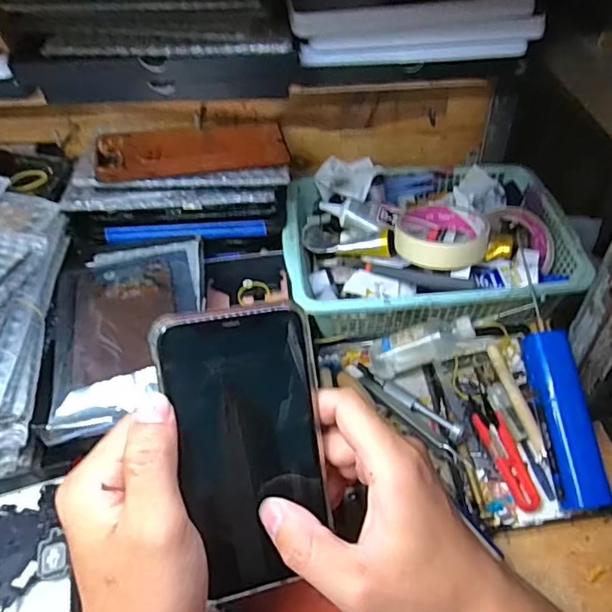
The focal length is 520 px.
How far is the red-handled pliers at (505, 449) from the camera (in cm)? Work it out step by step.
Edge pixels: (471, 399), (534, 512)
Physical size across the view ~ 10.4 cm
Size in the image = sqrt((534 - 471)**2 + (512 - 399)**2) = 129 px
Distance = focal length * physical size / size in the image = 520 * 10.4 / 129 = 41.9 cm
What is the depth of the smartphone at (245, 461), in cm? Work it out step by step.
Edge pixels: (222, 311), (281, 584)
Physical size across the view ~ 14.6 cm
Size in the image = sqrt((281 - 222)**2 + (584 - 311)**2) = 279 px
Distance = focal length * physical size / size in the image = 520 * 14.6 / 279 = 27.2 cm
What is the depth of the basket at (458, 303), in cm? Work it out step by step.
Edge pixels: (284, 264), (577, 234)
Physical size across the view ~ 28.8 cm
Size in the image = sqrt((577 - 284)**2 + (264 - 234)**2) = 295 px
Distance = focal length * physical size / size in the image = 520 * 28.8 / 295 = 50.8 cm
